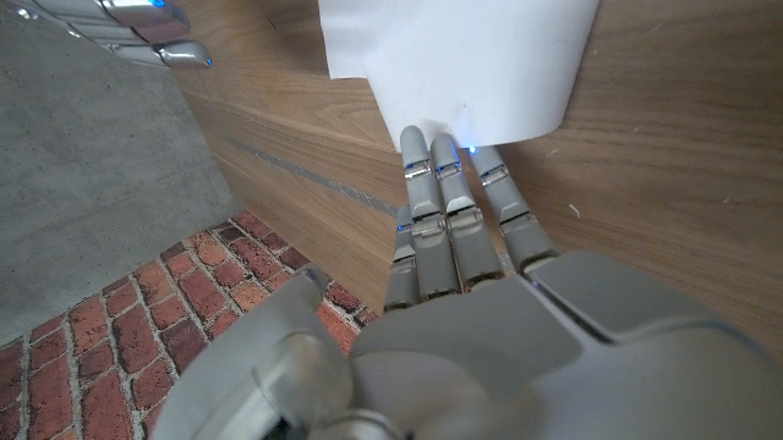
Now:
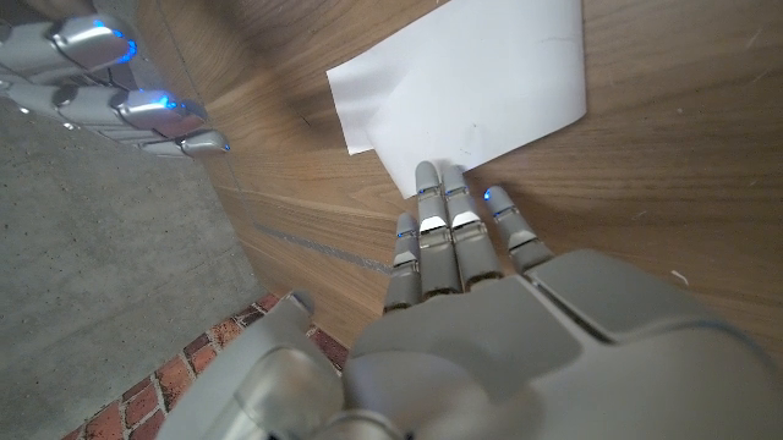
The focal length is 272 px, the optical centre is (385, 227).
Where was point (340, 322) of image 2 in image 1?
[310, 241]
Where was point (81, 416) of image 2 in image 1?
[63, 304]
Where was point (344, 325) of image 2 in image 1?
[313, 244]
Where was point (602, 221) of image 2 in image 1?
[524, 157]
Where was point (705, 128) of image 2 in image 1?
[611, 74]
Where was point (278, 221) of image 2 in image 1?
[249, 136]
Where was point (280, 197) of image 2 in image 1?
[250, 109]
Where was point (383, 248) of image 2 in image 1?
[347, 171]
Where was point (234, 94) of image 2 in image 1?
out of view
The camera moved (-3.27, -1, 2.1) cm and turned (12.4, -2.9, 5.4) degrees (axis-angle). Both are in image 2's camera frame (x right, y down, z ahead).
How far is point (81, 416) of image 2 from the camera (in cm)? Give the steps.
Match in image 1: (63, 304)
Lens distortion: small, but non-square pixels can throw off triangulation
Estimated depth: about 64.7 cm
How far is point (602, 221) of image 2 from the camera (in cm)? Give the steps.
Match in image 1: (524, 157)
Lens distortion: small
With the camera's turn undone = (524, 157) rotated by (-12.4, 2.9, -5.4) degrees = (532, 203)
Parallax in x = 532 - 602 = -70 px
Pixels from centre = 532 - 385 = 147 px
Depth = (focal length * move right - pixels from centre * move ahead) / parallax = (272 * (-3.27) - 147 * 2.1) / (-70) = (-889.44 - 308.7) / (-70) = -1198.14 / (-70) = 17.1 cm
